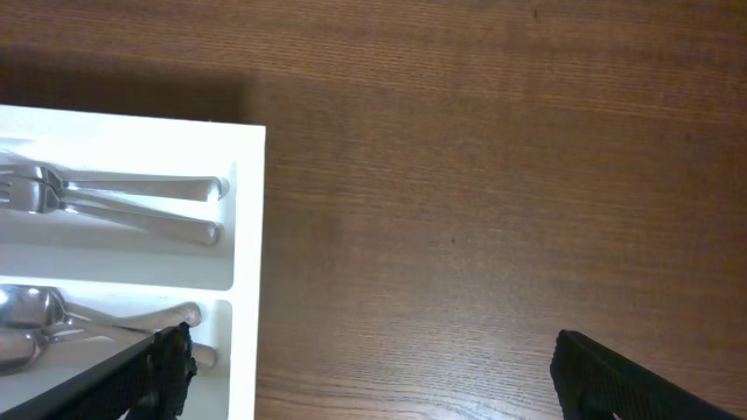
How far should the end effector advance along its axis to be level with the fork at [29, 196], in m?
Looks like 0.203 metres.

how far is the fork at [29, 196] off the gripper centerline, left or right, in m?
Approximately 0.273 metres left.

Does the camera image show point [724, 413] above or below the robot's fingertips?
Point [724, 413] appears below the robot's fingertips in the camera image.

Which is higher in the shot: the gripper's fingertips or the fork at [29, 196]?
The fork at [29, 196] is higher in the shot.

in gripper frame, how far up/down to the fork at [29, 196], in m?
It's 0.045 metres down.

